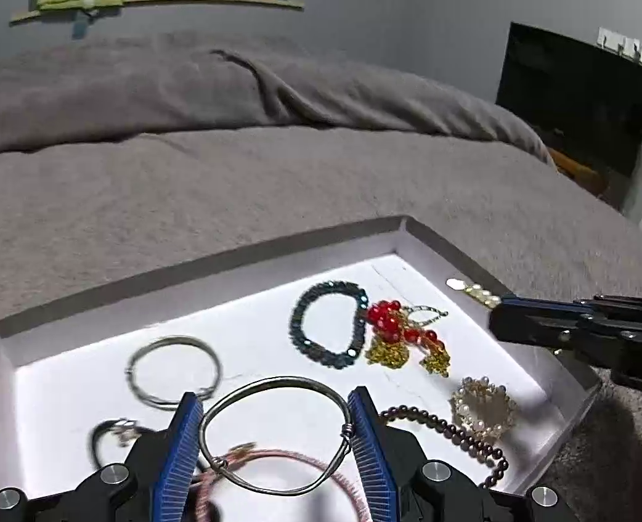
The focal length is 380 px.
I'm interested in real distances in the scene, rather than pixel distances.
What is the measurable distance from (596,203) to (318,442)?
2.449 ft

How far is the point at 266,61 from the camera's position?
58.3 centimetres

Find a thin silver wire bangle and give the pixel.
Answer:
[270, 394]

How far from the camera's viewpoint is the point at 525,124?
83.5 centimetres

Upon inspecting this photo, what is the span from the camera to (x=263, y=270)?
236 millimetres

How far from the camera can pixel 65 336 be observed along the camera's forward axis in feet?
0.560

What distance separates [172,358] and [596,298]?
24.1 cm

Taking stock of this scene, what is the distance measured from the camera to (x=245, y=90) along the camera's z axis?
557mm

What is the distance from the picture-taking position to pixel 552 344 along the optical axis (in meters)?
0.145

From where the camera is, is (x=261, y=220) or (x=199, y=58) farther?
(x=199, y=58)

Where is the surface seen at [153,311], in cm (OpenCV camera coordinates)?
(-9.5, 2.7, 20.0)

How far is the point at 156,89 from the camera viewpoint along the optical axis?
0.505 m

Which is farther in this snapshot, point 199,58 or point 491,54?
point 491,54

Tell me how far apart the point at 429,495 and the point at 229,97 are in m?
0.594

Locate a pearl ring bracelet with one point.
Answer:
[483,409]

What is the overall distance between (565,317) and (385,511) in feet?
0.415

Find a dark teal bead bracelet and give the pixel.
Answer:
(330,326)

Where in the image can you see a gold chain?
(388, 354)

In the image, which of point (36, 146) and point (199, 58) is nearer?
point (36, 146)

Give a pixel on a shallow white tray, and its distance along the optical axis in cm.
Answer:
(0, 394), 13.0 cm

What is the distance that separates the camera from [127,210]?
0.318 metres

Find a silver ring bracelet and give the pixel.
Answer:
(172, 373)

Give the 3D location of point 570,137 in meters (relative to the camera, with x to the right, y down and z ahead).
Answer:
(1.017, -0.527, 1.247)
